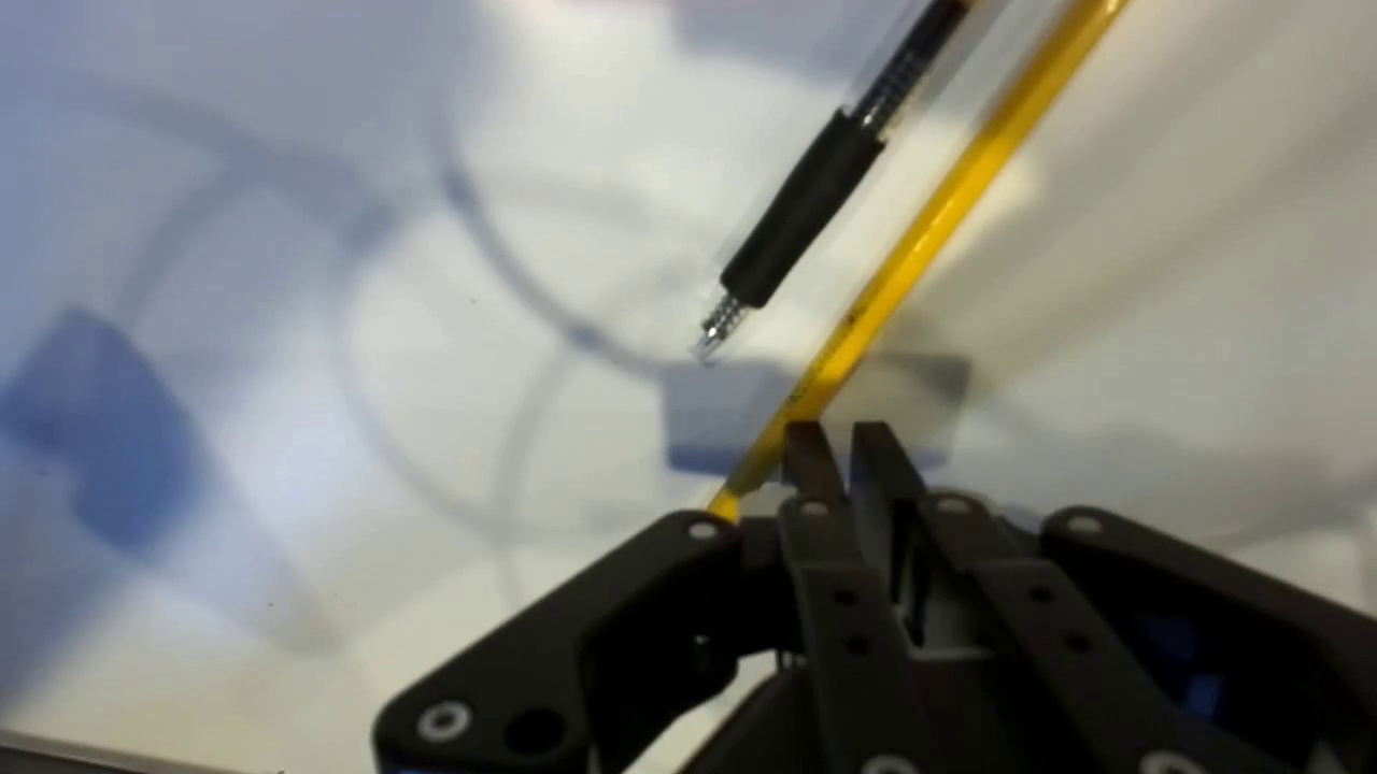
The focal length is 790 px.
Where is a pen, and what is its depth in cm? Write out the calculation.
Position in the image: (829, 170)
Endpoints: (803, 155), (852, 191)
Size in pixels = √((852 - 803)² + (191 - 155)²) = 61 px
True size ≈ 1.1 cm
Distance from the camera = focal length × true size / size in pixels = 790 × 1.1 / 61 = 14.2 cm
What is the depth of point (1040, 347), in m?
0.169
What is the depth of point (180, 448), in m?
0.183
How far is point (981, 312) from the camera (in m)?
0.165
